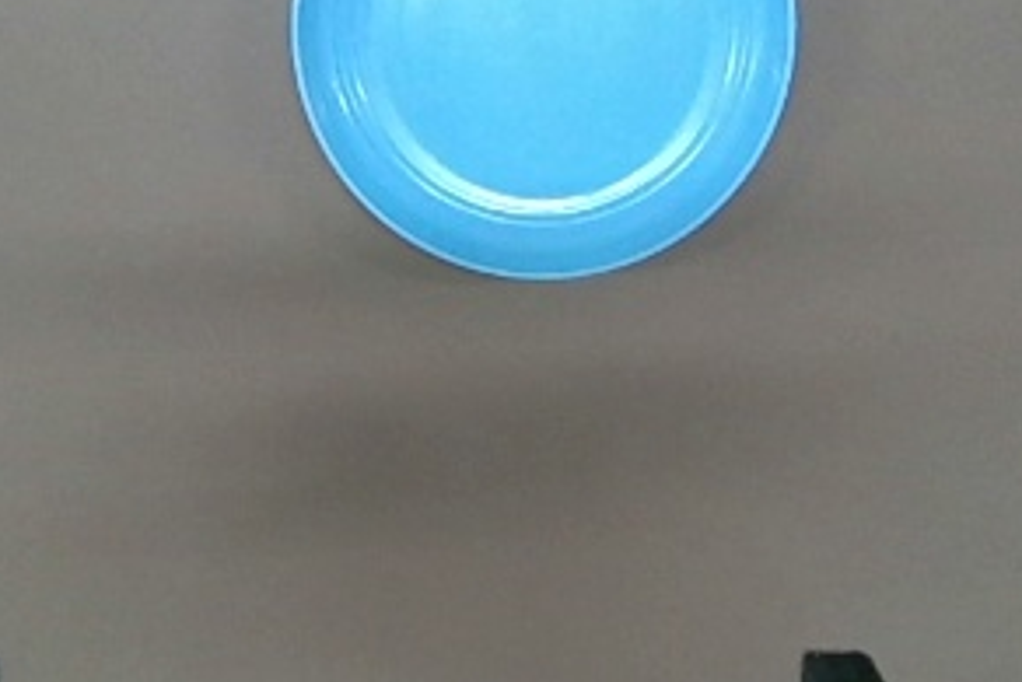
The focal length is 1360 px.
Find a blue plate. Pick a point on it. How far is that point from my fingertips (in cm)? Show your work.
Where the fingertips would meet: at (405, 681), depth: about 16.4 cm
Blue plate: at (544, 12), depth: about 54.8 cm
Forward = object depth - fingertip depth = 54.8 - 16.4 = 38.4 cm
Right of the fingertips: about 3.2 cm
Down from the fingertips: about -12.5 cm
Total distance = sqrt(forward^2 + right^2 + down^2) = sqrt(38.4^2 + 3.2^2 + (-12.5)^2) = 40.5 cm
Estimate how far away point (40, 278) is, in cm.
57.0
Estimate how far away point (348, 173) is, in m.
0.541
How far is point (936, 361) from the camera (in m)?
0.577
